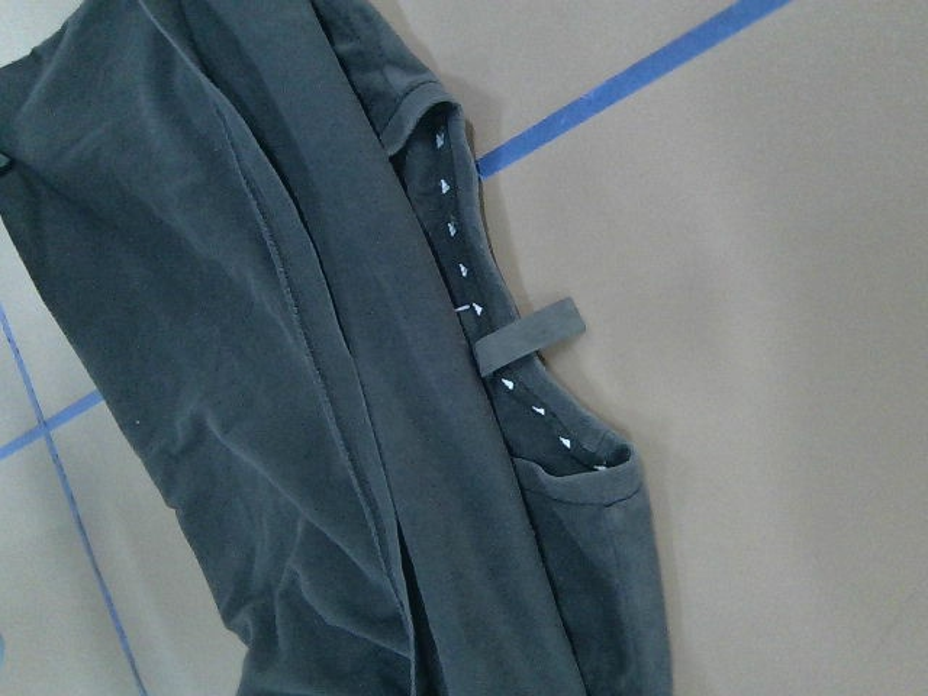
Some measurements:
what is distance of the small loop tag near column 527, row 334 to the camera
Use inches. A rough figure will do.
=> 12 inches
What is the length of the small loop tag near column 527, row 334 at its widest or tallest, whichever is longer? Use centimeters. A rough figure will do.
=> 5 centimeters
